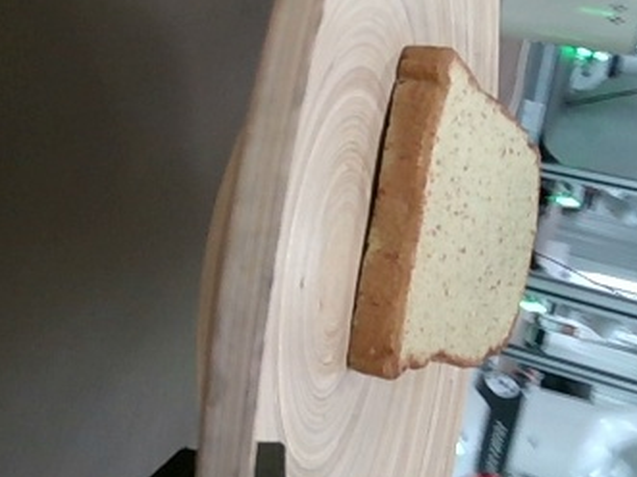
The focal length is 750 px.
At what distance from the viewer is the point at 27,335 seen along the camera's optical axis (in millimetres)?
251

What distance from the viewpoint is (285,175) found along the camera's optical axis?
0.112 meters

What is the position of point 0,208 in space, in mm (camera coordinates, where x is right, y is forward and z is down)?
(-98, 225, -9)

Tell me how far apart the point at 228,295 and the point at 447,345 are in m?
0.152

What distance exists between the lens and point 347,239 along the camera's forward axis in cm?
20.8

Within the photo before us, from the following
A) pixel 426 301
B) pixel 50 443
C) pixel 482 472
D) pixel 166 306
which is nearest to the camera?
pixel 426 301

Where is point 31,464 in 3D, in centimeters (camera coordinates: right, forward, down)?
(-10.6, 27.2, 8.3)

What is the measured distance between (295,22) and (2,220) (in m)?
0.148

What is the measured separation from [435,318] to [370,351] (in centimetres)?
3.0

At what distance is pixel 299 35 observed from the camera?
117 mm

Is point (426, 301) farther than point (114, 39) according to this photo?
No

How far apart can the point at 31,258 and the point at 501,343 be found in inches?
6.89

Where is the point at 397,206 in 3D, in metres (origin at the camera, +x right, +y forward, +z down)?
(0.023, 0.219, -0.009)

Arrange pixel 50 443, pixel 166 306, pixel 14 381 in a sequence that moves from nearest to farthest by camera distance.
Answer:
pixel 14 381 → pixel 50 443 → pixel 166 306

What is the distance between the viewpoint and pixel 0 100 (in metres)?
0.214

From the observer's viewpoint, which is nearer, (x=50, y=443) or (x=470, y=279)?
(x=470, y=279)

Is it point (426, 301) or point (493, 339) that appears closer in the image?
point (426, 301)

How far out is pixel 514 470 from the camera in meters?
0.887

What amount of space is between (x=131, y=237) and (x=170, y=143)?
4.3cm

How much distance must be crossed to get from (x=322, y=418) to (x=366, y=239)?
0.053m

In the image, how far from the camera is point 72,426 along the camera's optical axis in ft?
0.950

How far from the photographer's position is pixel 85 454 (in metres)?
0.304

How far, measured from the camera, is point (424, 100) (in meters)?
0.219
